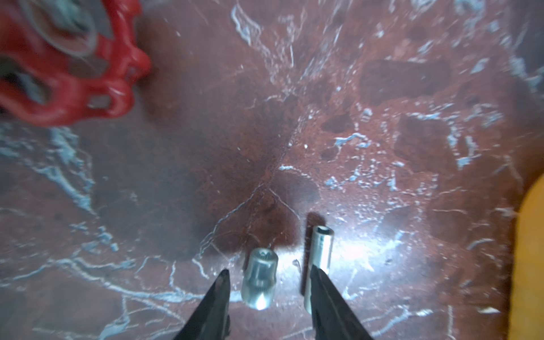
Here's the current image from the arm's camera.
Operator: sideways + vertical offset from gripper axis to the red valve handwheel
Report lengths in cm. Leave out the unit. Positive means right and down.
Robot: (-5.9, -8.6)
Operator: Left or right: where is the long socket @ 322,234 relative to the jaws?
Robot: right
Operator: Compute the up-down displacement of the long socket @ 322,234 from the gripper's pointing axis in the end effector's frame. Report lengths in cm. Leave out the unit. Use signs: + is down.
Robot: -1.3
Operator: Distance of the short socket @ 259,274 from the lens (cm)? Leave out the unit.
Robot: 9.7
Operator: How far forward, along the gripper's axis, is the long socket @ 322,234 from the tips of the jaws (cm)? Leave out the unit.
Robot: 1.5
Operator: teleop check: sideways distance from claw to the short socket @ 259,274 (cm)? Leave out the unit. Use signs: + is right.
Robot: -0.6
